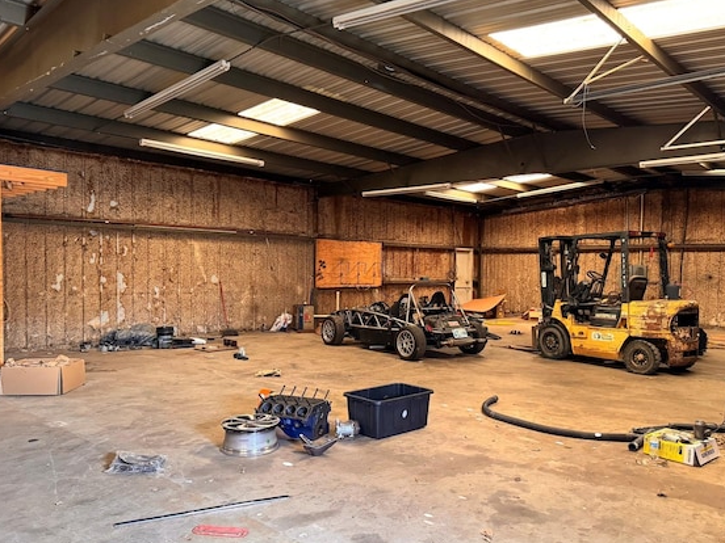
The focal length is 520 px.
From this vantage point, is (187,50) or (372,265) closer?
(187,50)

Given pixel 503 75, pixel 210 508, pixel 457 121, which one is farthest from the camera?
pixel 457 121

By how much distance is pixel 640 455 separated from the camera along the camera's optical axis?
3928 millimetres

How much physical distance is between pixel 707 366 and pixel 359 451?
6.69m

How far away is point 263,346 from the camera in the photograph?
9648mm

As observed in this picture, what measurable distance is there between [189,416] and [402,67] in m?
4.39

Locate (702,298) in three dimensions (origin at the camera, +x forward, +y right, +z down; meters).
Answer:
(13.17, 8.80, 0.70)

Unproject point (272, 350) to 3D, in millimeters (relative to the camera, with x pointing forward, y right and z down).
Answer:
(9184, -1571, 1397)

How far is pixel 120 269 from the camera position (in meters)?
10.1

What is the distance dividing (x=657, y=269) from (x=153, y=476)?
1401 cm

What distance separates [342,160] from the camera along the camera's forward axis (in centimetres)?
1108

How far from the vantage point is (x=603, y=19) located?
14.8 feet

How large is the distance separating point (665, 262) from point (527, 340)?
12.5 feet

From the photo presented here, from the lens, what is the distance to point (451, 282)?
54.5 feet

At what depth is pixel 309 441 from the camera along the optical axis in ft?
13.0

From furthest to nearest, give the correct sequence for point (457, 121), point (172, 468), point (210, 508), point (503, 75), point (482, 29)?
point (457, 121), point (503, 75), point (482, 29), point (172, 468), point (210, 508)

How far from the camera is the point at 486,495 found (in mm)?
3225

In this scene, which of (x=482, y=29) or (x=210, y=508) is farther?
(x=482, y=29)

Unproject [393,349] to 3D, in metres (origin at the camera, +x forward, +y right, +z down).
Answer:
(9.28, 0.56, 1.40)

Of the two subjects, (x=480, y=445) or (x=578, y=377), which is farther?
(x=578, y=377)

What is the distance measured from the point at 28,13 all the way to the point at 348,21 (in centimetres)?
323

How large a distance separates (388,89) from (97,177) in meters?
6.15

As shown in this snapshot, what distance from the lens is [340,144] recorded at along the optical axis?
967 cm
